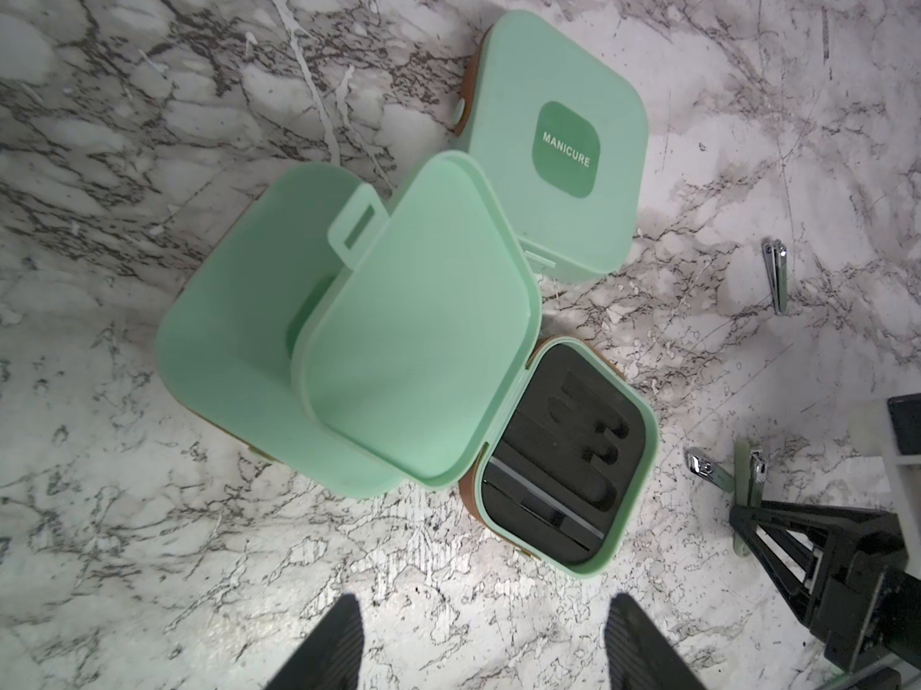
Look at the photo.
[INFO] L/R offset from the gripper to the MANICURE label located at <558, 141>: Right 4.2 cm.
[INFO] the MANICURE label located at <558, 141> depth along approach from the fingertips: 17.5 cm.
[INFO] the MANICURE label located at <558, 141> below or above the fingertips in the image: Above.
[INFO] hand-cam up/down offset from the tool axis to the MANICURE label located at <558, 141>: Up 9.3 cm.
